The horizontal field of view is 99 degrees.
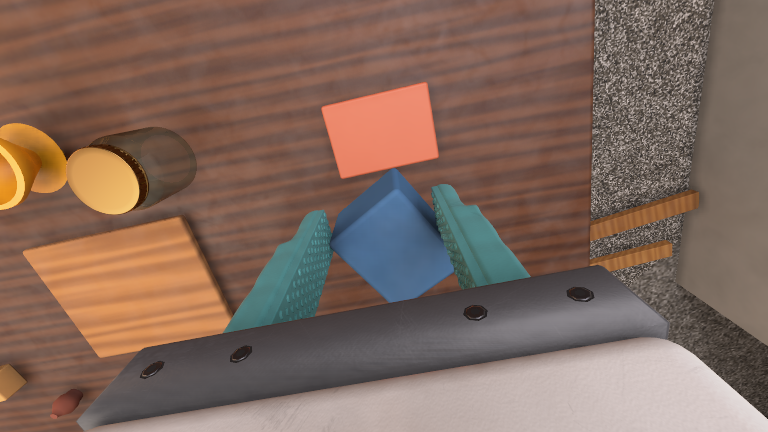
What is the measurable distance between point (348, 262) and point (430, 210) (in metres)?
0.061

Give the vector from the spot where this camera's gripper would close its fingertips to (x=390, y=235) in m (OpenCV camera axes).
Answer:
(0.005, 0.010, -0.012)

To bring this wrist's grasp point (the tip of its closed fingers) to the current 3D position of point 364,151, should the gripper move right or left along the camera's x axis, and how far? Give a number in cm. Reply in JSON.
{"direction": "left", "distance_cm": 2.5}

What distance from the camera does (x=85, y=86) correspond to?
41.8 centimetres

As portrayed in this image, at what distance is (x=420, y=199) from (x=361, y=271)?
0.056 meters

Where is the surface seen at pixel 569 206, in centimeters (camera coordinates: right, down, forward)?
(27.3, -1.4, 48.2)

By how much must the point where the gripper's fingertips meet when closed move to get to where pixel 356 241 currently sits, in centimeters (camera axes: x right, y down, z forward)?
(-1.3, 1.3, -1.1)

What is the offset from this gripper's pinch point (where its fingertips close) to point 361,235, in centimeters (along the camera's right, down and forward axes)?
(-1.0, 1.0, -1.2)

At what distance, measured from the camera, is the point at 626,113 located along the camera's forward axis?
46.46 inches

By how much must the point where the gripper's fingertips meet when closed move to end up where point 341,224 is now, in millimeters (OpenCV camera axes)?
(-23, 4, 2)

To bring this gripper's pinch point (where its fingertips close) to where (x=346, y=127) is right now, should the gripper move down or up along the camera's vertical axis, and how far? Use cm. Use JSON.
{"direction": "up", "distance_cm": 11.7}

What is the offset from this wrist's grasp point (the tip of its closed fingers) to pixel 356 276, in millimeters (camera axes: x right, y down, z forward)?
(-43, 97, 342)

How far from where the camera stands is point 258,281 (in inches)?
4.78

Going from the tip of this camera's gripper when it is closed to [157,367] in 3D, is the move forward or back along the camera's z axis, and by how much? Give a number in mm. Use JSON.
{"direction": "back", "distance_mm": 114}

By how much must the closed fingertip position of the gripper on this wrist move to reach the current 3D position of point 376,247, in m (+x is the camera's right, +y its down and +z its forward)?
(-0.003, 0.016, -0.009)

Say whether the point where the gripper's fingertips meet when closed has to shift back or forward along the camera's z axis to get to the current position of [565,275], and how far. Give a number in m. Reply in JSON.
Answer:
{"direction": "back", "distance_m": 0.115}

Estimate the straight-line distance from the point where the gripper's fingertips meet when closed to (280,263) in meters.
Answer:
0.071

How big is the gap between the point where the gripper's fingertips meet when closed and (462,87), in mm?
303

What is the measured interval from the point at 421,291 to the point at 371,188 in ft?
0.223

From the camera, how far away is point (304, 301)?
0.415 feet
